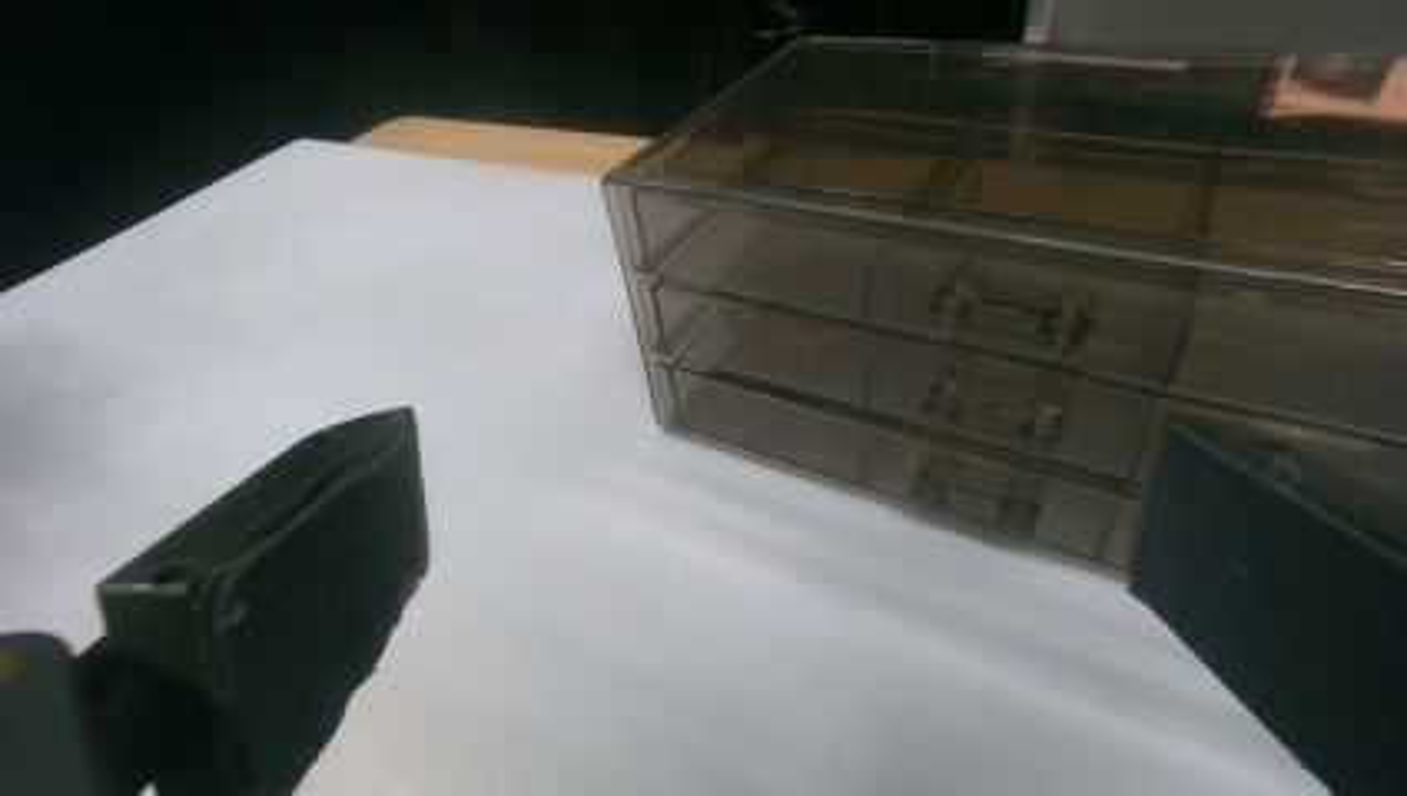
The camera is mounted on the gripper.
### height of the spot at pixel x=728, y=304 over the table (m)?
0.069

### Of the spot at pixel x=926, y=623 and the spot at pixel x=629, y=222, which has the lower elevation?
spot at pixel x=926, y=623

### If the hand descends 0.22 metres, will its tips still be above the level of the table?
No.

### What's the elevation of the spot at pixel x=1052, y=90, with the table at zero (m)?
0.088

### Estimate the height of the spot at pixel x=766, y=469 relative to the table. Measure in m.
0.000

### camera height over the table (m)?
0.193

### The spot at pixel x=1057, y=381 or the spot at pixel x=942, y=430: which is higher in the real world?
spot at pixel x=1057, y=381

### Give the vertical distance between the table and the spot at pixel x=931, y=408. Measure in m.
0.048

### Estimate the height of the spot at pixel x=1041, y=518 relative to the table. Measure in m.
0.018

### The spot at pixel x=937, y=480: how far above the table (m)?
0.020

